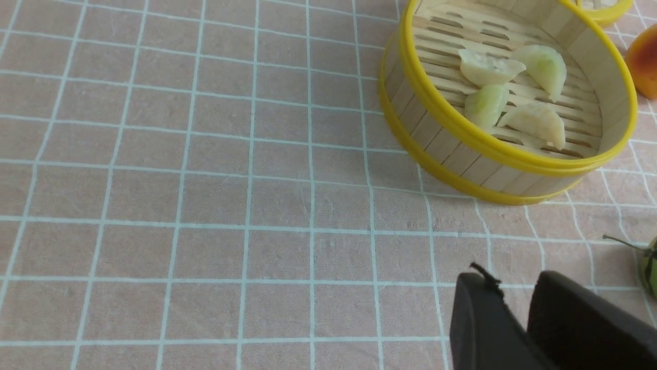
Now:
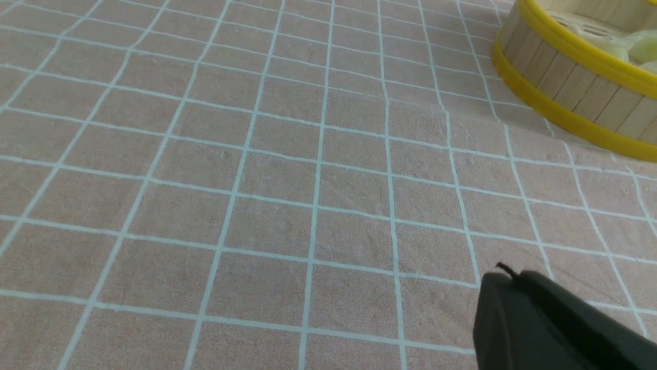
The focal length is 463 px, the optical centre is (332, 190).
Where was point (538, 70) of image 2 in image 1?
[411, 118]
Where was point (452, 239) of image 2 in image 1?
[296, 353]
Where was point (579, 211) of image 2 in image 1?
[426, 288]
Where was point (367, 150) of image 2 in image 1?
[224, 251]
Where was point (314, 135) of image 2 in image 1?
[167, 241]
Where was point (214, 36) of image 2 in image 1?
[57, 107]
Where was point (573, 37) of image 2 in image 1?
[440, 99]
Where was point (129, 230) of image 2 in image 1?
out of view
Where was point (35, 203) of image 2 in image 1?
out of view
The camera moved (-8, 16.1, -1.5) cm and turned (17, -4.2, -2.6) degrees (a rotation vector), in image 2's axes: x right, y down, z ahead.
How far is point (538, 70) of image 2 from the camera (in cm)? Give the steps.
In image 1: (411, 118)
Lens distortion: small
Without the rotation = (411, 118) rotated by (-17, 4.2, 2.6) degrees = (447, 261)
Parallax in y = 261 − 70 = 191 px
Pixels from centre = 261 − 190 = 71 px
Depth = (focal length × move down − pixels from centre × move ahead) / parallax = (463 × 16.1 − 71 × (-1.5)) / 191 = (7454.3 − (-106.5)) / 191 = 7560.8 / 191 = 39.6 cm
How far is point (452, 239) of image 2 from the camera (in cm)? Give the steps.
In image 1: (296, 353)
Lens distortion: small
Without the rotation = (296, 353) rotated by (-17, 4.2, 2.6) degrees = (315, 529)
Parallax in y = 529 − 239 = 290 px
Pixels from centre = 529 − 190 = 339 px
Depth = (focal length × move down − pixels from centre × move ahead) / parallax = (463 × 16.1 − 339 × (-1.5)) / 290 = (7454.3 − (-508.5)) / 290 = 7962.8 / 290 = 27.5 cm
